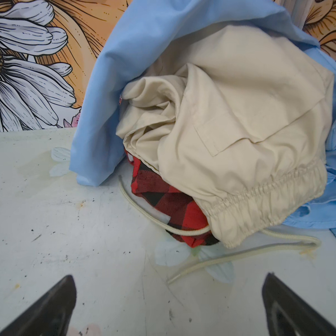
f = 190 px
The forward offset of the cloth at 167,199 from the gripper's fingertips along the approach axis is 13 centimetres.
The forward offset of the beige garment at 240,130 from the gripper's fingertips along the approach axis is 11 centimetres.
For alignment with the beige garment at 240,130, the direction of travel is right.
From the wrist cam's viewpoint, getting the tool on the beige garment at 240,130 means going up.
